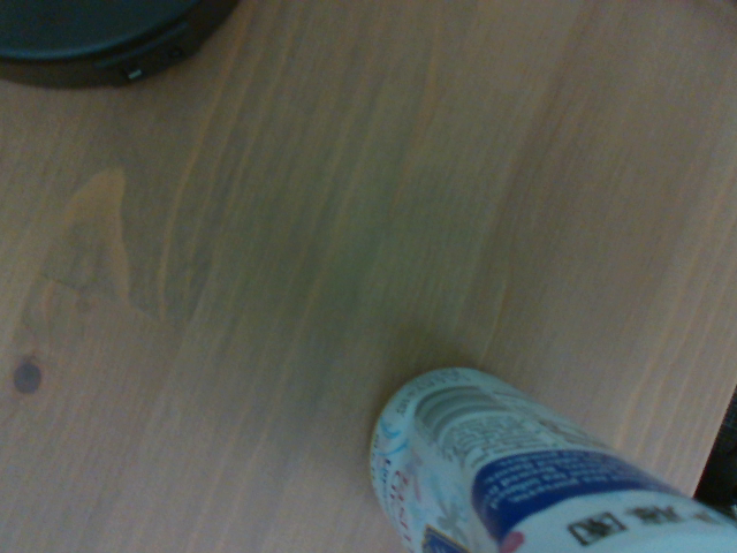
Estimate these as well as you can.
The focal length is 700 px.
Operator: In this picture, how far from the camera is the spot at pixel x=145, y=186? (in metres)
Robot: 0.210 m.
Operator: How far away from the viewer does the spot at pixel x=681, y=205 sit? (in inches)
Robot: 9.4 in.
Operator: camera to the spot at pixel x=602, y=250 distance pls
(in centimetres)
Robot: 23.4 cm.
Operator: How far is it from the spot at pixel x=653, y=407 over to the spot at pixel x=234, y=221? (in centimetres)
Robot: 15.4 cm.
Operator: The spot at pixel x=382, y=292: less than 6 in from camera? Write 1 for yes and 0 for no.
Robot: 0
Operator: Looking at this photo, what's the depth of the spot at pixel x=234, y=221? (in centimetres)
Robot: 21.4 cm.
